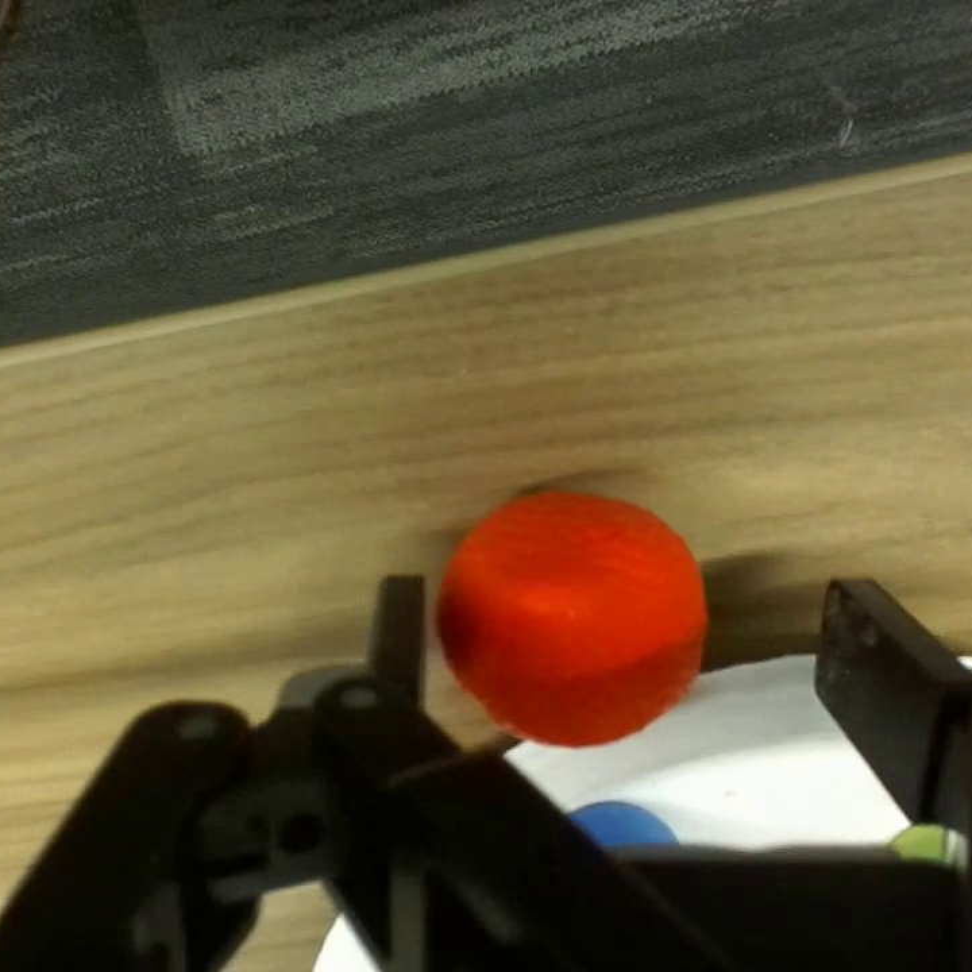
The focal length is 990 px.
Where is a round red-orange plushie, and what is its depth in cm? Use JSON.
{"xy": [571, 618], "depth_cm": 14.7}
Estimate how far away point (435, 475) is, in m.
0.185
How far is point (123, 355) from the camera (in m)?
0.176
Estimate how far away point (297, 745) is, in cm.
11.8
